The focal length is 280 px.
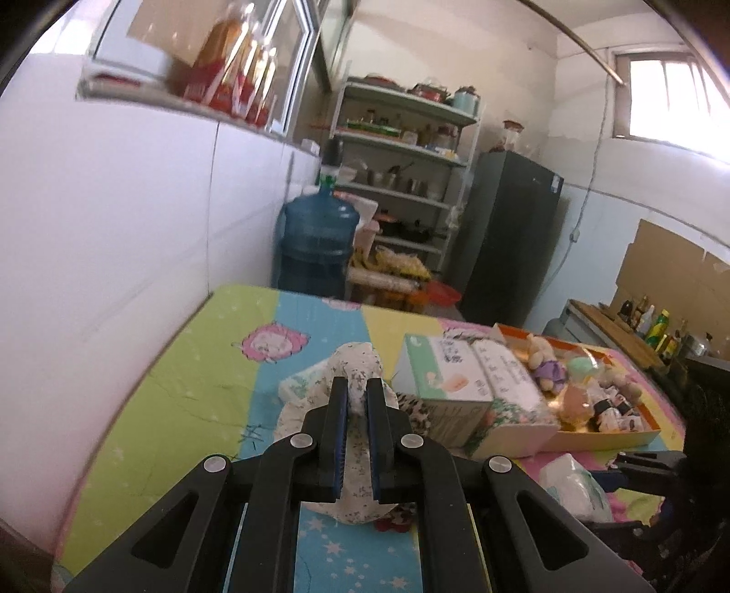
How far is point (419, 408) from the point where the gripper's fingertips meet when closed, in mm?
84

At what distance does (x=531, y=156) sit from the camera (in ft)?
6.479

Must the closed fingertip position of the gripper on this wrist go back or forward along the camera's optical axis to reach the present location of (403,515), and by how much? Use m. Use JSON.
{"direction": "forward", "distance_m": 0.028}

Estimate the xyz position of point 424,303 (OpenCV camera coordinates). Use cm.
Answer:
(25.1, -3.3, 106.4)

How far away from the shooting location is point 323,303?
43.4 centimetres

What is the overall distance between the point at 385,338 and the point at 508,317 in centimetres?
215.0

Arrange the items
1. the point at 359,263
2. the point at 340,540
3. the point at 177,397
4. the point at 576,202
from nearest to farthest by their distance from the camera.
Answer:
1. the point at 340,540
2. the point at 177,397
3. the point at 359,263
4. the point at 576,202

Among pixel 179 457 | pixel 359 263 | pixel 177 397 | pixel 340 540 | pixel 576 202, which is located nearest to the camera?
pixel 340 540

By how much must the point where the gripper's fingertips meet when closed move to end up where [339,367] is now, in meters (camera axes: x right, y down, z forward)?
(-0.010, -0.008, 0.003)

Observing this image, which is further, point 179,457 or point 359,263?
point 359,263

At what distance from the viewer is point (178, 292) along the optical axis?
1.025 feet

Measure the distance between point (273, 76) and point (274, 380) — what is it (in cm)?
56.9

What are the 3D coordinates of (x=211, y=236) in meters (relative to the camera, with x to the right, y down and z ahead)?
(-0.234, -0.119, 0.391)

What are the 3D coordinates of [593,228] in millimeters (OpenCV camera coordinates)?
(1707, -607, 1454)

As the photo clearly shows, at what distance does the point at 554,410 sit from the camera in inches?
11.36

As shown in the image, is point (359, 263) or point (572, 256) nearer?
point (359, 263)

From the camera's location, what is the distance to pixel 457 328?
1.478 feet

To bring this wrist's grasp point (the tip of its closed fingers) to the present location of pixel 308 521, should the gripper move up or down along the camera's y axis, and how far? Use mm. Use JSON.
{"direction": "down", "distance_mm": 109}

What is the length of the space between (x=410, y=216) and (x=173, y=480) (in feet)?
7.614

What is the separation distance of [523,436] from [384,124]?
2.276m

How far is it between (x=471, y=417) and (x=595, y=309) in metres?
1.483

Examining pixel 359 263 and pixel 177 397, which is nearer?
pixel 177 397

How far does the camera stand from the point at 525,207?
1.686 m

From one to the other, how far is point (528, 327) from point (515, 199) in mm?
1127

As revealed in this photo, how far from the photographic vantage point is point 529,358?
0.359 metres

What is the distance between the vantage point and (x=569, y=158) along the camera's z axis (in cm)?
162.0

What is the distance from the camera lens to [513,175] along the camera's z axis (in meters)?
1.579
